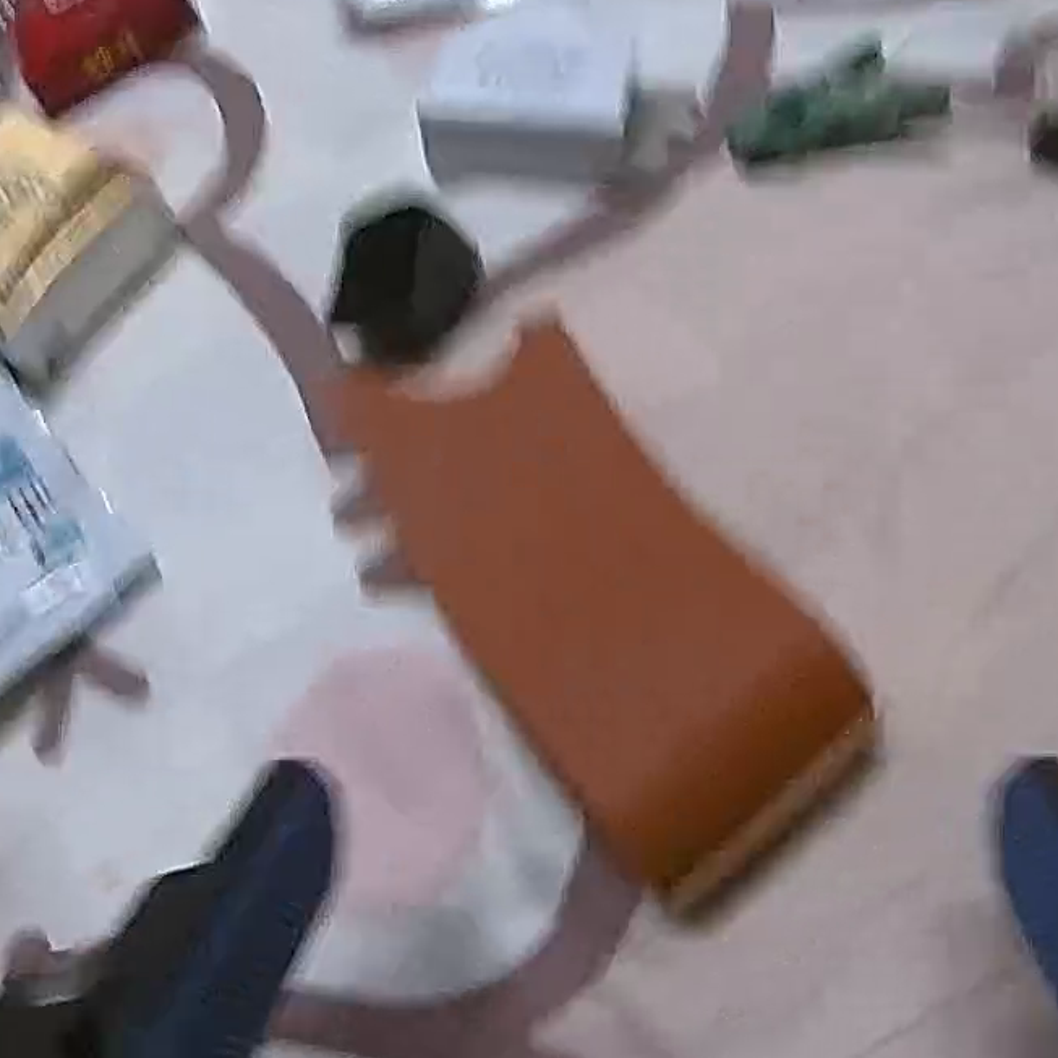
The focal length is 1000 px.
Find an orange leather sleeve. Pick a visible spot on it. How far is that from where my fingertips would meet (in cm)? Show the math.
Where the fingertips would meet: at (654, 767), depth ≈ 13.1 cm
Orange leather sleeve: at (621, 600), depth ≈ 16.2 cm
Forward = object depth - fingertip depth = 16.2 - 13.1 = 3.1 cm
Right of the fingertips ≈ -0.5 cm
Down from the fingertips ≈ -2.0 cm
Straight-line distance = √(forward² + right² + down²) = √(3.1² + (-0.5)² + (-2.0)²) = 3.7 cm
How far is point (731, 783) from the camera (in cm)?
14.3
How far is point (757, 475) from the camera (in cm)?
18.8
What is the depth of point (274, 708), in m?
0.170
